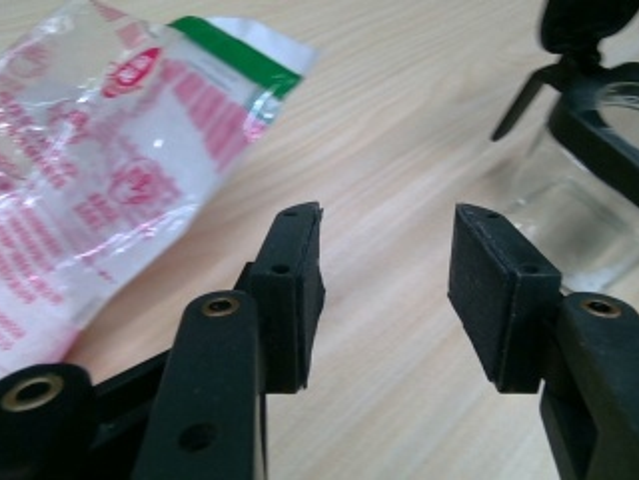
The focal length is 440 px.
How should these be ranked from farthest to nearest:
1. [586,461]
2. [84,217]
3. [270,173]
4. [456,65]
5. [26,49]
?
1. [456,65]
2. [270,173]
3. [26,49]
4. [84,217]
5. [586,461]

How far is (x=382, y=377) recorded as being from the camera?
0.610 feet

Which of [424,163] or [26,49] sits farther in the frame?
[424,163]

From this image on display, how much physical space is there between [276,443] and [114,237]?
3.84 inches

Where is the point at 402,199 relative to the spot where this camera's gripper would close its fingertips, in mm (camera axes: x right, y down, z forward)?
(28, -26, 137)

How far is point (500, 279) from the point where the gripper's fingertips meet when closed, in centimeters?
3.5

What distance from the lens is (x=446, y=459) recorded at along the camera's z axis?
167 mm

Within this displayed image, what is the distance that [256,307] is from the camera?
3.01 inches

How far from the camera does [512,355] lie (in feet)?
0.259

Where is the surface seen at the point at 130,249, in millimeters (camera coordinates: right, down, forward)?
(-65, 3, 158)

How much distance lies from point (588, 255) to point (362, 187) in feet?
0.403

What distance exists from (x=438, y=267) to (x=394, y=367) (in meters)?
0.060

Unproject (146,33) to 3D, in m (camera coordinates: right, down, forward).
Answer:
(-0.072, -0.087, 0.189)

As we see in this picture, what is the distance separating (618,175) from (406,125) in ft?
0.486

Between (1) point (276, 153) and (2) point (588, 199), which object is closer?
(2) point (588, 199)

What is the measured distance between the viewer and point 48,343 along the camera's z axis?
15.3cm

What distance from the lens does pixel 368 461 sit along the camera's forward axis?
16.6cm

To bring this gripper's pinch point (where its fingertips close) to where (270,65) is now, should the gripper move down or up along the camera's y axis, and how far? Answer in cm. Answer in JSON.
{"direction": "up", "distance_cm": 6.7}

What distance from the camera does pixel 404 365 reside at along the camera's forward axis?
0.621 feet

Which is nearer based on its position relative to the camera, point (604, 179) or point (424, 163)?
point (604, 179)

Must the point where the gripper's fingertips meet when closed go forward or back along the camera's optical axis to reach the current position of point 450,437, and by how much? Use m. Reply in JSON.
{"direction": "forward", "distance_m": 0.062}

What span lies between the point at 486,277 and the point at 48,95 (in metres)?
0.185

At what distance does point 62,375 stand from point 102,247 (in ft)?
0.340

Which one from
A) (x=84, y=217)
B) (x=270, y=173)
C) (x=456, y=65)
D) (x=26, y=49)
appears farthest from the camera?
(x=456, y=65)

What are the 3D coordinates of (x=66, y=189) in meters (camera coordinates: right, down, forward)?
(-0.095, -0.019, 0.172)

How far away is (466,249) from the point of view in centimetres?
9.6

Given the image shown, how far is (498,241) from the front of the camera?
0.086m
